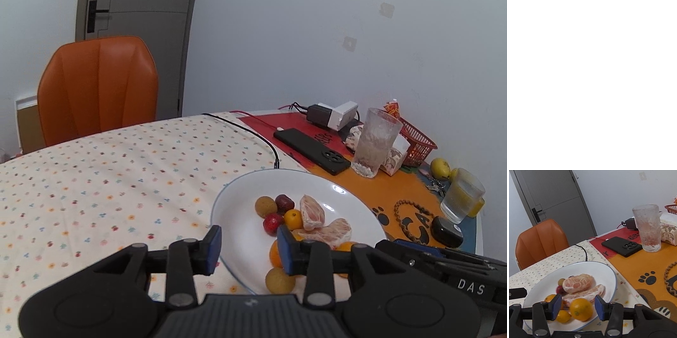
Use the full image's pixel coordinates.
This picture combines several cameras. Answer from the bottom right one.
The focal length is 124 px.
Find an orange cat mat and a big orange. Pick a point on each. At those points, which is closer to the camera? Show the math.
Orange cat mat: pixel (649, 264), depth ≈ 27.4 cm
Big orange: pixel (581, 309), depth ≈ 18.9 cm
Depths: 18.9 < 27.4
Answer: big orange
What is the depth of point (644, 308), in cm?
8.1
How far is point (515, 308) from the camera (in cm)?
8.0
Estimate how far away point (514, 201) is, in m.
1.53
